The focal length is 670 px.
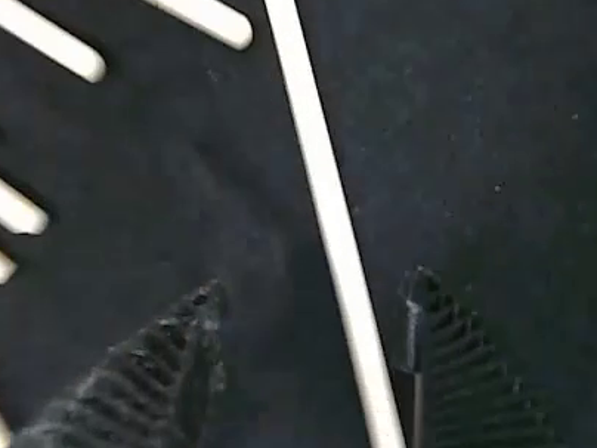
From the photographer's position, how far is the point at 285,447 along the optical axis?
15.7cm

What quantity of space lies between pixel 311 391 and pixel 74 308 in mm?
56

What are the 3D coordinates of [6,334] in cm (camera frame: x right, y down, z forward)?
(-6.2, 2.4, 14.2)

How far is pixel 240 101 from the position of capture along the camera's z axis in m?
0.14

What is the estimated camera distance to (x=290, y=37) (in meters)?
0.14

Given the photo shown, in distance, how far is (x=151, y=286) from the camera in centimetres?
14.5

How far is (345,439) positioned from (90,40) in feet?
0.34

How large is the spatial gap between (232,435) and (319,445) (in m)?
0.02

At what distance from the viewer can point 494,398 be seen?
0.321ft

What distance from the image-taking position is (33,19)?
13.1cm

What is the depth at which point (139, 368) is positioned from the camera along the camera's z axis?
106mm

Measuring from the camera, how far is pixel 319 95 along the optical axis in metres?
0.14

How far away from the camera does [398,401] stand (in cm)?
16.0

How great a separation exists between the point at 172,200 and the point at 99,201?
0.01m

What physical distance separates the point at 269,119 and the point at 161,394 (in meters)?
0.07

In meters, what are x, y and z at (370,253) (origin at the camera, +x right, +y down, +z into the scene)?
(0.016, 0.007, 0.151)

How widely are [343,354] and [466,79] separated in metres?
0.07

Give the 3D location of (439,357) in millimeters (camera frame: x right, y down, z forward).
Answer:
(22, 21, 108)
